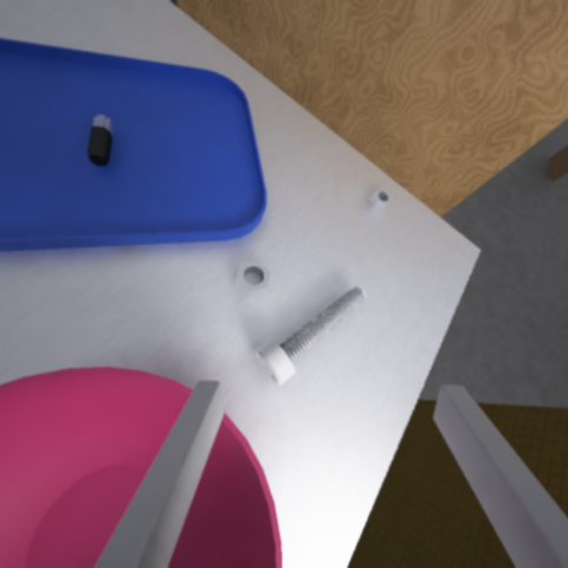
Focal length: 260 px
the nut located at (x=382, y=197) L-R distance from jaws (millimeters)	79 right
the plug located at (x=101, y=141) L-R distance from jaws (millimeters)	178 left
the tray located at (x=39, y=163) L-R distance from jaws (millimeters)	222 left
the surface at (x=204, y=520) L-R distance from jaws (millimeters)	68 left
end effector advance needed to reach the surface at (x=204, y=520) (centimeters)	1.5
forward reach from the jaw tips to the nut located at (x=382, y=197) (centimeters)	23.6
